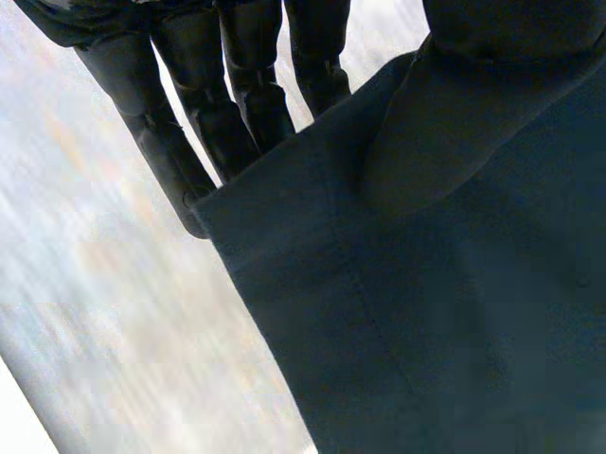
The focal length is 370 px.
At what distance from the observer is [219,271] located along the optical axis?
0.561m

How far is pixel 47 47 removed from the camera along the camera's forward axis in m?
0.554

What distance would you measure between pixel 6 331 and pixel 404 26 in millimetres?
788

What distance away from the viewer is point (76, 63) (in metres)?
0.558

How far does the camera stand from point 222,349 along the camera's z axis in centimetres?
54.8

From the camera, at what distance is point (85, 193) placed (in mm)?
549

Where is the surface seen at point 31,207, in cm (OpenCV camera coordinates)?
(-39.9, -3.3, 54.0)

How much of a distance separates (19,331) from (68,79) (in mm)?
377

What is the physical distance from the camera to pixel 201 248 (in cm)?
56.2

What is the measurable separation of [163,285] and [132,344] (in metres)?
0.095

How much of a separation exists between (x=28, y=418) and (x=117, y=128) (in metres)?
0.434

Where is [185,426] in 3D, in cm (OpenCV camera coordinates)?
(-17.0, 28.2, 53.0)

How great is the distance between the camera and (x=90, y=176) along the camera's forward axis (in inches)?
21.72

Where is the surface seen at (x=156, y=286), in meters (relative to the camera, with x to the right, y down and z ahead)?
(-0.218, 0.083, 0.548)

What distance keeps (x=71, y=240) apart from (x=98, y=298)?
9.4 centimetres

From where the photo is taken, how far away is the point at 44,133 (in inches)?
21.57

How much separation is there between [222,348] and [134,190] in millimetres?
271

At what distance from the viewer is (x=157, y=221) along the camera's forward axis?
0.558 m
